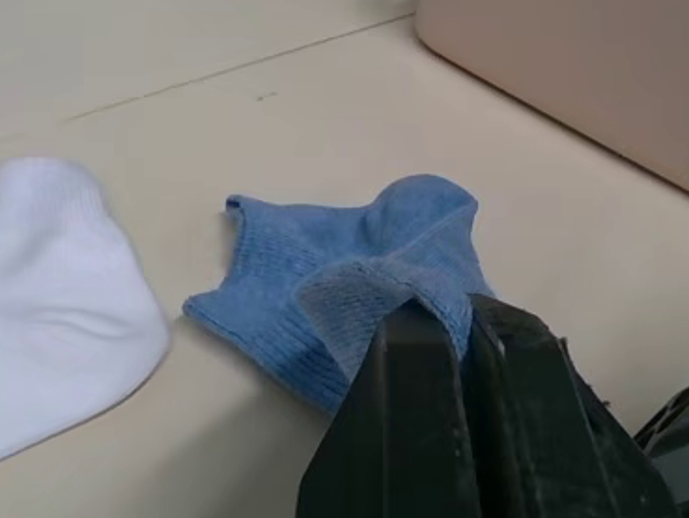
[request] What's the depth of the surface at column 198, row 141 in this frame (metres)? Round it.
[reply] 0.27
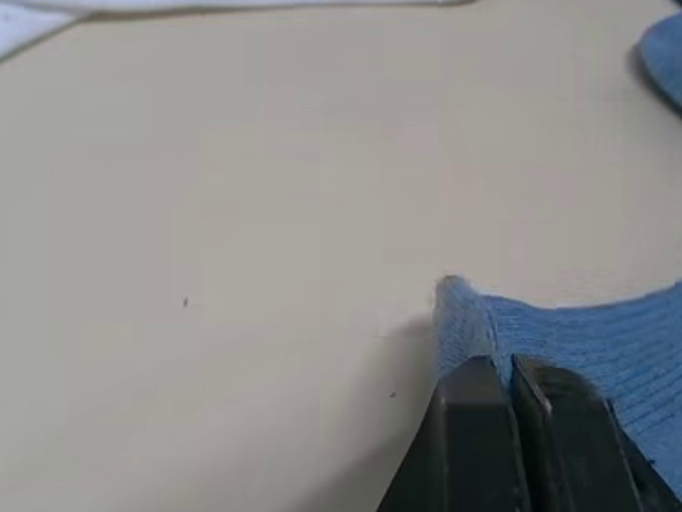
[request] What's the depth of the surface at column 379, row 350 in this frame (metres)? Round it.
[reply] 0.15
